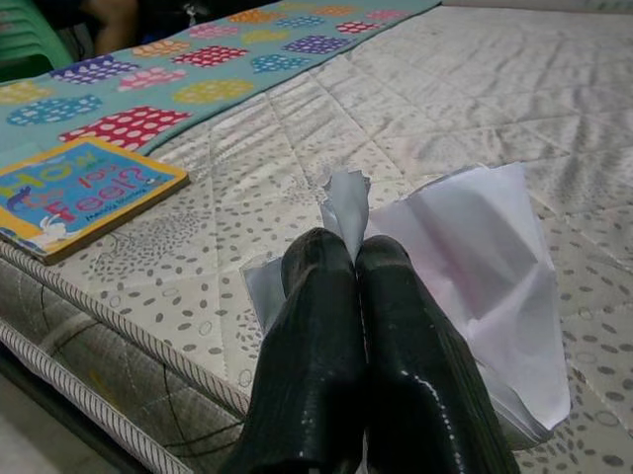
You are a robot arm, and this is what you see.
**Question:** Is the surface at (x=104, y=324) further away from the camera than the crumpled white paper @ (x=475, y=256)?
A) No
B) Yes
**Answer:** B

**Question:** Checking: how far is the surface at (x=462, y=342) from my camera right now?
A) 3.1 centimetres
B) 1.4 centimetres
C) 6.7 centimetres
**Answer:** C

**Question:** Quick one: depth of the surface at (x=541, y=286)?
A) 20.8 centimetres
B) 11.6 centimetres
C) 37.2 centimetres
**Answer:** B

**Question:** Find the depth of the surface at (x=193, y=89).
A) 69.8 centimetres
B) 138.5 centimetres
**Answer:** A

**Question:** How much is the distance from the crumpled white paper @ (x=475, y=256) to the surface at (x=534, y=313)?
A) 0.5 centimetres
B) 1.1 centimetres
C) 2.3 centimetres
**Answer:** C

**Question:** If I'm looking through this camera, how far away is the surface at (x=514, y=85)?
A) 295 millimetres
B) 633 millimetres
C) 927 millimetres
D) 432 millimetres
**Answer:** B

